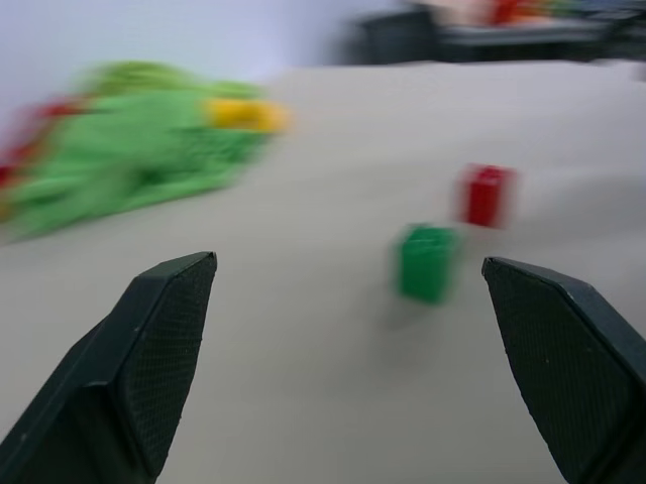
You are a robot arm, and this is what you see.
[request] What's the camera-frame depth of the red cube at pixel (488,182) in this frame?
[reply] I'd estimate 30.4 cm.
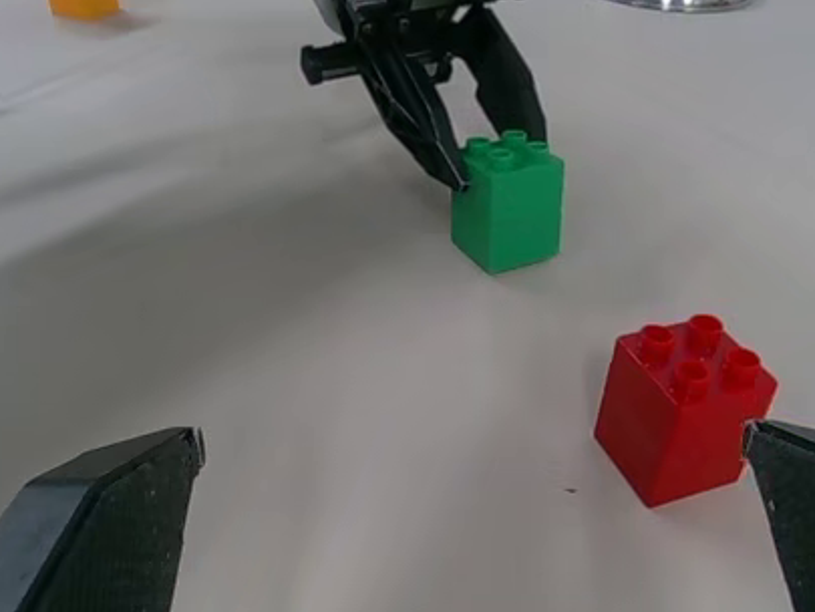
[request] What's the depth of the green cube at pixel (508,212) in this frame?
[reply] I'd estimate 29.7 cm.
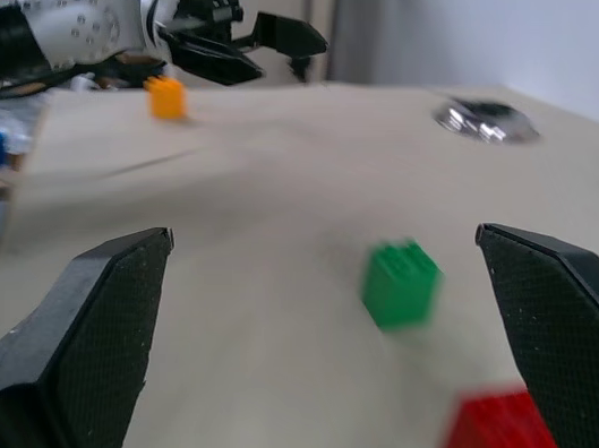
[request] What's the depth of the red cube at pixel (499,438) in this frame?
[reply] I'd estimate 16.5 cm.
